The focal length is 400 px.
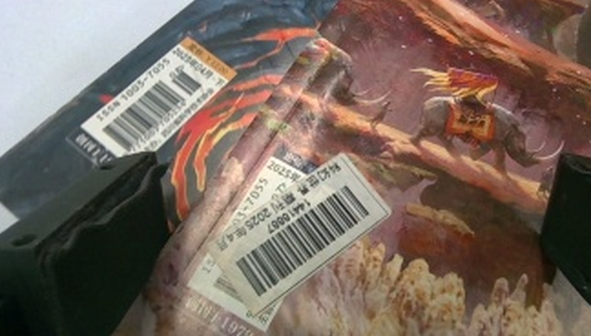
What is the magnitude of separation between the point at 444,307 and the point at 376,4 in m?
0.084

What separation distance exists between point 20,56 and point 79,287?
123mm

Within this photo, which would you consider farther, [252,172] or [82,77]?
[82,77]

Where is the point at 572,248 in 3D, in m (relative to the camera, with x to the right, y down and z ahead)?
(0.059, 0.017, 0.078)

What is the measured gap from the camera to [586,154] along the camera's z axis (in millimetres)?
93

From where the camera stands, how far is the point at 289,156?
0.094 metres

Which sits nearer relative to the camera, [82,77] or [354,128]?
[354,128]

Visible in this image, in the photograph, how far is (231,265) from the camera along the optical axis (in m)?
0.085

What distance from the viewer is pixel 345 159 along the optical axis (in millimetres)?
95

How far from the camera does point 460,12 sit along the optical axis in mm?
114

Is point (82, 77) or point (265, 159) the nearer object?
point (265, 159)

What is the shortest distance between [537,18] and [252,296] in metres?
0.113

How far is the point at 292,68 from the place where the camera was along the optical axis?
0.372ft

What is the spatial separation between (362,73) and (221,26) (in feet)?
0.158

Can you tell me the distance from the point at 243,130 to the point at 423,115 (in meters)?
0.048

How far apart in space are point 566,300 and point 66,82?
165 millimetres

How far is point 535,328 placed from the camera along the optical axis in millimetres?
81

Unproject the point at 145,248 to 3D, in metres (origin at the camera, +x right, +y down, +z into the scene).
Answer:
(-0.029, 0.016, 0.080)

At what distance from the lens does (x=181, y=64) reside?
118 millimetres

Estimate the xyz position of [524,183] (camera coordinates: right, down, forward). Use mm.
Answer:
(56, 4, 91)

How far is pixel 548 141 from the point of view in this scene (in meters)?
0.095
